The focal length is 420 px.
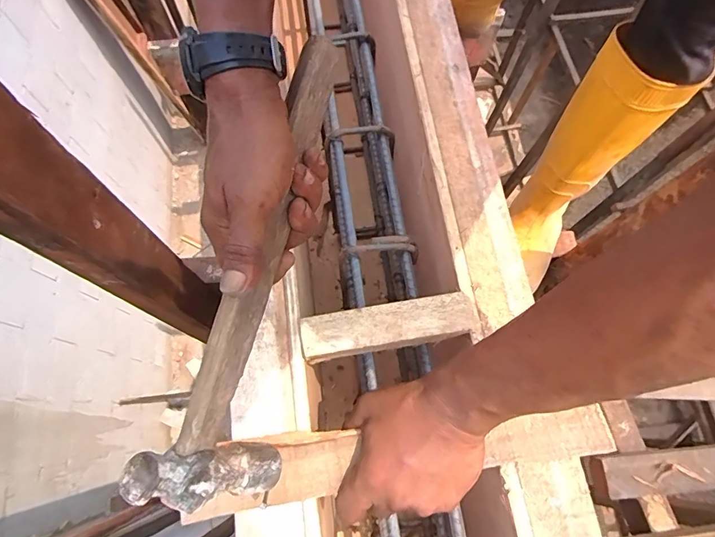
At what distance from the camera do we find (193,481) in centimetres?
25.0

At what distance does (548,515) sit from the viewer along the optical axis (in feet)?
1.123

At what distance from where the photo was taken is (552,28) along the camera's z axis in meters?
2.271

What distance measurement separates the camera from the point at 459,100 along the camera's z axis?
1.556ft

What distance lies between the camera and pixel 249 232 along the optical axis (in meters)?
0.252

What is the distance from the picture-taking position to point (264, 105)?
9.77 inches

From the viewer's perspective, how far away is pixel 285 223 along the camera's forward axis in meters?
0.290

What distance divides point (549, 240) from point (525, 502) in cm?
47.4

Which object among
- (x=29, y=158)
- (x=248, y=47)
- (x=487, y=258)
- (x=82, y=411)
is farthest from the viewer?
(x=82, y=411)

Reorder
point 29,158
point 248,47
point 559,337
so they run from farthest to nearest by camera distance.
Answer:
point 29,158
point 248,47
point 559,337

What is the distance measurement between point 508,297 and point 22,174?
1.321 ft

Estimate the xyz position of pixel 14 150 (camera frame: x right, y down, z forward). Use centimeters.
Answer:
(-23.6, -8.1, 29.2)

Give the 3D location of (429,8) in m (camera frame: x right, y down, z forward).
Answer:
(0.087, -0.315, 0.514)

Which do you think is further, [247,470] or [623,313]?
[247,470]

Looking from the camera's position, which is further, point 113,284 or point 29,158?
point 113,284

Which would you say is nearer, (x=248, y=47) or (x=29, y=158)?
(x=248, y=47)

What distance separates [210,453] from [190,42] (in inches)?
9.49

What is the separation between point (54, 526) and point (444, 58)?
7.539 feet

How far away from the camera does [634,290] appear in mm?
171

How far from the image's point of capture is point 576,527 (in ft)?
1.114

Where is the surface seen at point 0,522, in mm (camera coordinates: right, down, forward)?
(-1313, 934, 1563)

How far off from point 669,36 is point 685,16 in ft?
0.069

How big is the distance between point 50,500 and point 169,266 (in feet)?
6.246
